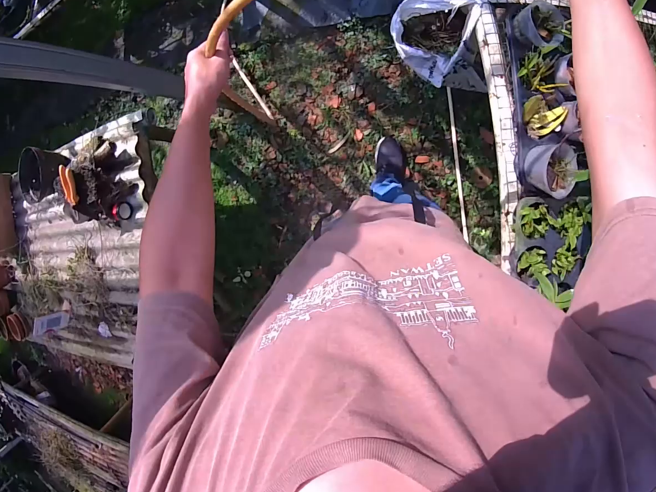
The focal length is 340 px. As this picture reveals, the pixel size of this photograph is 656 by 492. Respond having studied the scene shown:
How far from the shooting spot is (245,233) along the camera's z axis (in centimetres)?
150.9

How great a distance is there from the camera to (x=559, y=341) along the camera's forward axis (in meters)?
0.195

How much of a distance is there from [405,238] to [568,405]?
0.955 feet

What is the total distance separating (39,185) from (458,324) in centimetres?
126.8

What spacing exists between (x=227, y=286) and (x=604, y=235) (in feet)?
5.083

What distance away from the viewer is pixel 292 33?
120.7 cm

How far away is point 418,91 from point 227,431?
1.326m

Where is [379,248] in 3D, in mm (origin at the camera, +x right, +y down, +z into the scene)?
(63, 4, 422)

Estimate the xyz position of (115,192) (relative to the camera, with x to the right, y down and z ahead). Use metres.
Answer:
(-0.656, -0.153, 0.899)

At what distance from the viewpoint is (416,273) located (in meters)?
0.351

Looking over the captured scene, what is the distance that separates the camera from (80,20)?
126.7cm

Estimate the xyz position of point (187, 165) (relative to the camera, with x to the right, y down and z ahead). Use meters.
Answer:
(-0.169, -0.095, 0.380)

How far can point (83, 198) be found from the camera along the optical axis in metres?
0.843

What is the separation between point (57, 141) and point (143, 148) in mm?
1286

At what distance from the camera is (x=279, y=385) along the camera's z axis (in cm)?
22.0

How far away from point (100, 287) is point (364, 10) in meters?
1.463

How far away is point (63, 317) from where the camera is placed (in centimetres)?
112.0

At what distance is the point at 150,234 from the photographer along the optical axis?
1.133 feet
